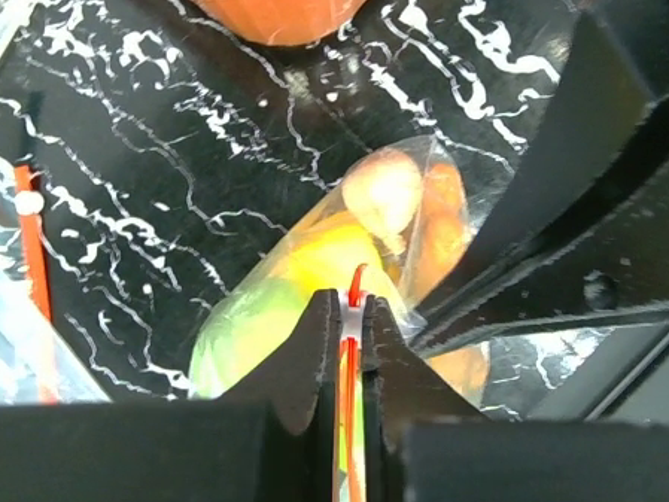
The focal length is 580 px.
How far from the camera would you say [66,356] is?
0.423 meters

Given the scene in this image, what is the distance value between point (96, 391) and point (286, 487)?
41.4cm

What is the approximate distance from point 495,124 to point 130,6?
0.892ft

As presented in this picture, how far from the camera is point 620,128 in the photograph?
0.088m

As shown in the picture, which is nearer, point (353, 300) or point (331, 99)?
point (353, 300)

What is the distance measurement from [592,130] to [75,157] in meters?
0.399

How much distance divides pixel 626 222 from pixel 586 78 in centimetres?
2.5

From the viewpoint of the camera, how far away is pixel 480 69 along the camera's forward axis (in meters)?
0.399

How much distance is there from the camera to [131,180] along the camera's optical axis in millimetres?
417

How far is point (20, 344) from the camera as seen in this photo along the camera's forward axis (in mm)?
422

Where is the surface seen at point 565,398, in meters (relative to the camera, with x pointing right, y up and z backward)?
(0.164, -0.105, -0.407)

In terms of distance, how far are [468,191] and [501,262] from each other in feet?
0.918

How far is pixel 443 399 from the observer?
0.278 feet

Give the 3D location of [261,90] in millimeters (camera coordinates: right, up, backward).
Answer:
(-51, 114, -409)

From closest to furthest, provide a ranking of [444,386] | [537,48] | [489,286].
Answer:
[444,386] < [489,286] < [537,48]

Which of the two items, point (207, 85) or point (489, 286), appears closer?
point (489, 286)

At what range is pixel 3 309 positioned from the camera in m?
0.418

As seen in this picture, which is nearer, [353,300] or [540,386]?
[353,300]

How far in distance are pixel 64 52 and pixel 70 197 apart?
10.3cm

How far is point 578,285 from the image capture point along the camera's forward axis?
0.377 feet

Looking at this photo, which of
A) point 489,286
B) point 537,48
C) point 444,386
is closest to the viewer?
point 444,386

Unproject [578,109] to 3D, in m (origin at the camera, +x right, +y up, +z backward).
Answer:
(0.042, 0.024, -0.097)

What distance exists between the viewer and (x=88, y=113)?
0.417 meters
